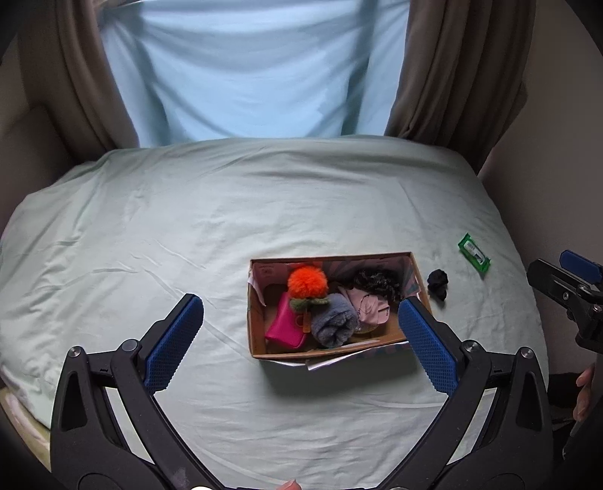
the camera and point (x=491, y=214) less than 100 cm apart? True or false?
True
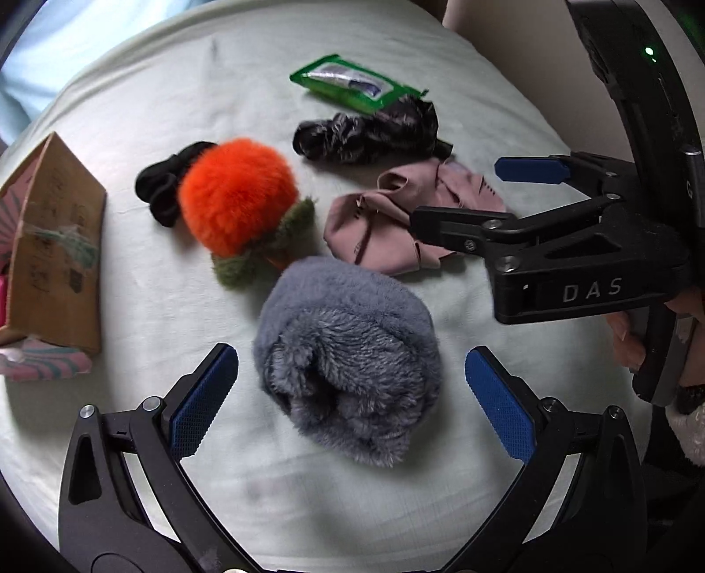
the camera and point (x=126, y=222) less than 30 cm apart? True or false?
True
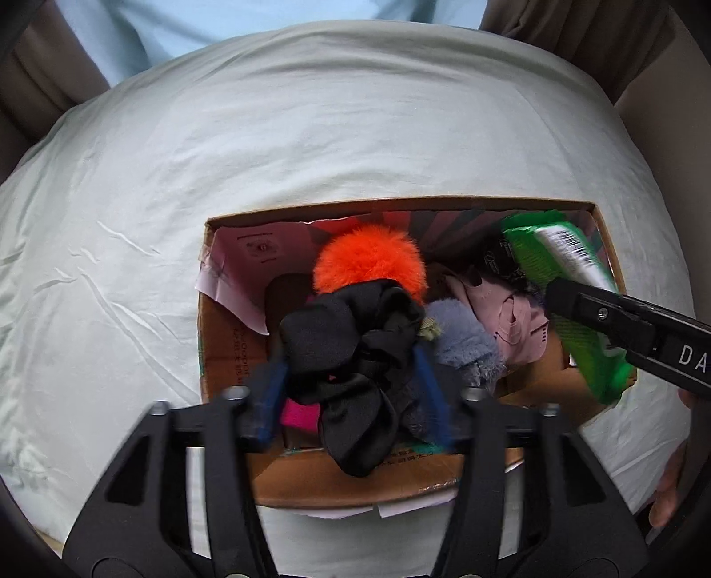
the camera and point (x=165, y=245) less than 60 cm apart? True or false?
True
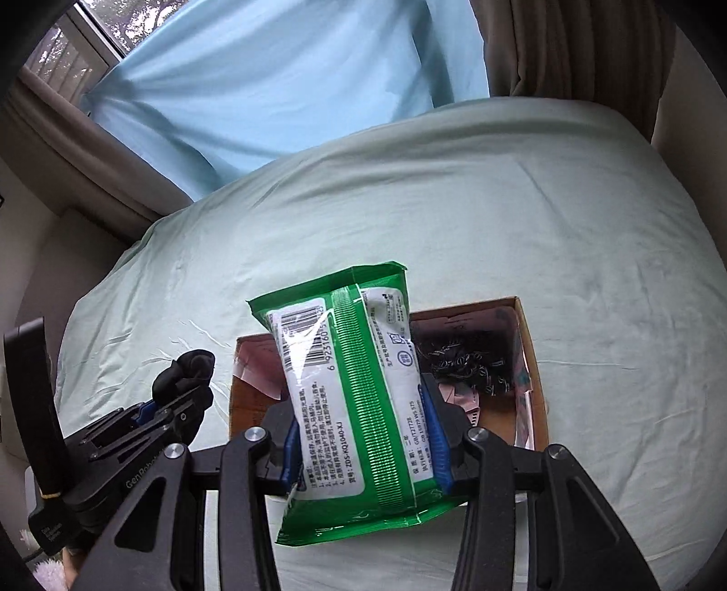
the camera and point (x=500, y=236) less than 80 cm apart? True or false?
True
